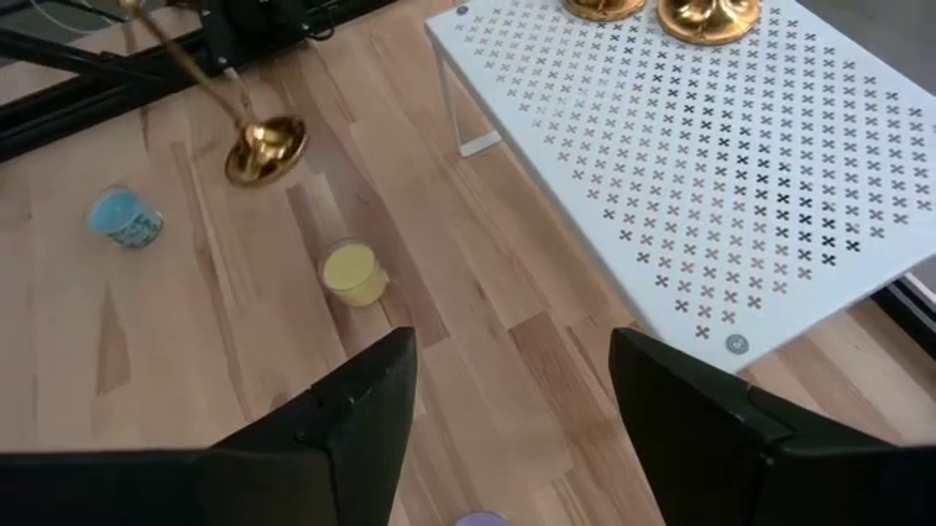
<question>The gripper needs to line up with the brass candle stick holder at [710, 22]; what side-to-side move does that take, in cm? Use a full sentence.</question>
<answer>Lining my fingers up with the brass candle stick holder at [710, 22] takes a sideways move of 14.9 cm to the right.</answer>
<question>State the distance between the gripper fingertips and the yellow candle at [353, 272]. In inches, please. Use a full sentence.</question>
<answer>The yellow candle at [353, 272] lies roughly 12.3 in from the fingertips.</answer>
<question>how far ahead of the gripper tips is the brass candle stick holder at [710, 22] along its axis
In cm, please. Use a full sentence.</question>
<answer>In the pointing direction, the distance still to close between the jaws and the brass candle stick holder at [710, 22] is 26.2 cm.</answer>
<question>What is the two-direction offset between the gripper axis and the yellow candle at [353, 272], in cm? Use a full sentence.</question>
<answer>It's 11.4 cm to the left and 9.0 cm down in the gripper's frame.</answer>
